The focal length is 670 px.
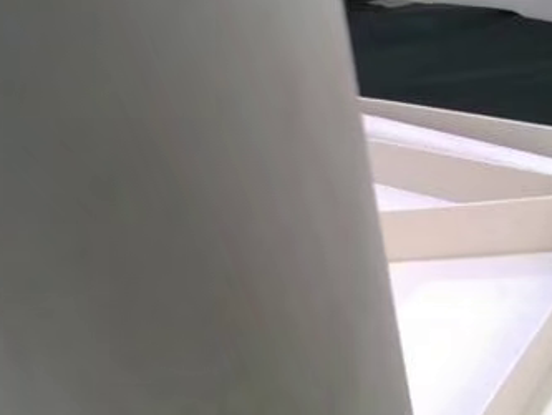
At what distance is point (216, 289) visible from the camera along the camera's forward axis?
0.064 metres

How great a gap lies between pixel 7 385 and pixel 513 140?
1.167 ft

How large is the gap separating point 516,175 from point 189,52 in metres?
0.321

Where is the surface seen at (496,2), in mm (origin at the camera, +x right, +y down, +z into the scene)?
(262, -243, 771)

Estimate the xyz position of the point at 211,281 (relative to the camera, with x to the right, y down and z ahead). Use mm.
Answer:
(-6, 7, 64)

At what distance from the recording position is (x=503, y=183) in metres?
0.358

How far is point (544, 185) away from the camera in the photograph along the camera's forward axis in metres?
0.374

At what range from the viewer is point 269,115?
0.063 metres

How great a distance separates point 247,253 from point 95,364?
0.017 m

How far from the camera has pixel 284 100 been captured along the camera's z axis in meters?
0.064

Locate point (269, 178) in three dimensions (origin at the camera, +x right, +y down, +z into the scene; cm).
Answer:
(0.0, -0.3, 6.3)

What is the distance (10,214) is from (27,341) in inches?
0.46

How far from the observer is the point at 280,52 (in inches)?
2.72

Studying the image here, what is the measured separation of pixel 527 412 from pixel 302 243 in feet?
0.704

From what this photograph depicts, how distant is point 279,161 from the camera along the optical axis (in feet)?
0.209

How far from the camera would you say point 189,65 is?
61 millimetres

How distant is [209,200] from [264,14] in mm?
21

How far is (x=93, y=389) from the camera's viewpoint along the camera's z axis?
6.3 cm
